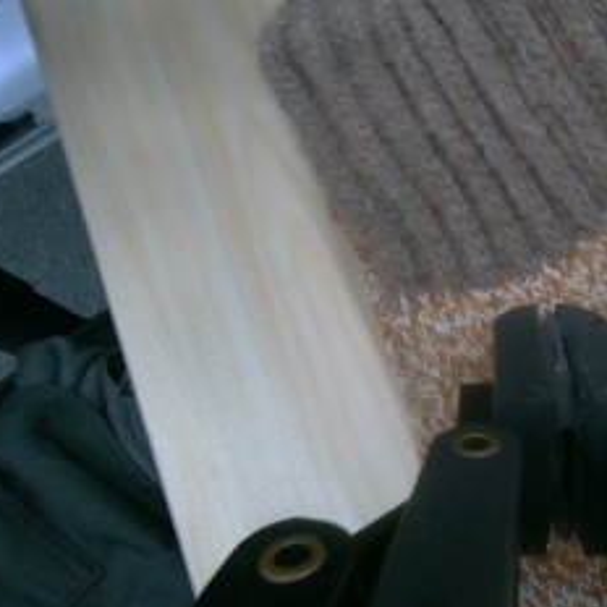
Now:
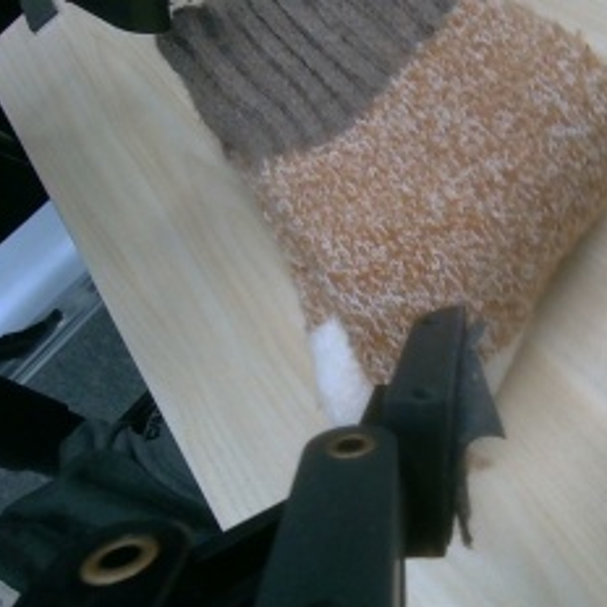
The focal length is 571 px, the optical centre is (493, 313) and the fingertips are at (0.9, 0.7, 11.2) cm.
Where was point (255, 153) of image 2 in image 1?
[386, 274]
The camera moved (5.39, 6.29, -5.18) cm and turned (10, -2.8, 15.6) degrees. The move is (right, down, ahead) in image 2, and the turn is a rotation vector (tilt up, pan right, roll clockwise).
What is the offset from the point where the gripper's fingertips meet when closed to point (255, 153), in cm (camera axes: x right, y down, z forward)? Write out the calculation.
Match in image 1: (386, 274)
Lens distortion: small
Without the rotation = (386, 274) rotated by (-10, 2.8, -15.6) degrees = (421, 399)
Shift in y = 399 - 153 = 246 px
Pixels from centre = 399 - 313 = 86 px
Depth = (focal length * move down - pixels from centre * move ahead) / shift = (571 * 6.29 - 86 * (-5.18)) / 246 = (3591.59 - (-445.48)) / 246 = 4037.07 / 246 = 16.4 cm
Right of the camera = (x - centre x) * depth / focal length = (255 - 493) * 16.4 / 571 = -6.8 cm
Down from the camera = (y - centre y) * depth / focal length = (153 - 313) * 16.4 / 571 = -4.6 cm
Offset = (right, down, depth) - fingertips = (-6.8, -4.6, 16.4) - (0.9, 0.7, 11.2) = (-7.7, -5.3, 5.2) cm
Would the fingertips close on that exact spot? no
